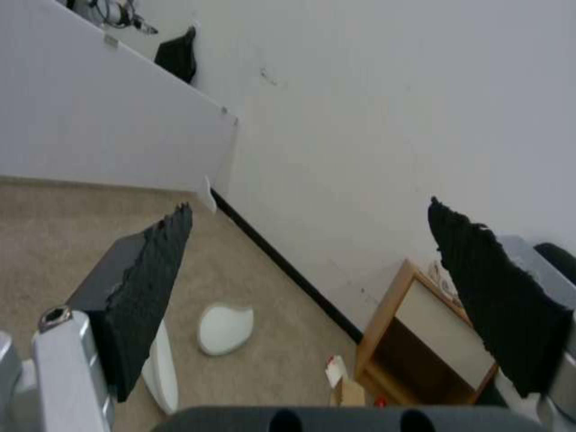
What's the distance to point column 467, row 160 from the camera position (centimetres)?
The depth of point column 467, row 160 is 139 cm.

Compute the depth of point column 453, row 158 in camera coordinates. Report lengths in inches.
Measured from the camera, point column 453, row 158 is 55 in away.

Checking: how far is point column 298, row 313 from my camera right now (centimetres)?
Relative to the camera, point column 298, row 313 sits at a depth of 137 cm.

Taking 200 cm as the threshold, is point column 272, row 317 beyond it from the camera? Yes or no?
No

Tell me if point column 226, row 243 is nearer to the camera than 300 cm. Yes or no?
Yes

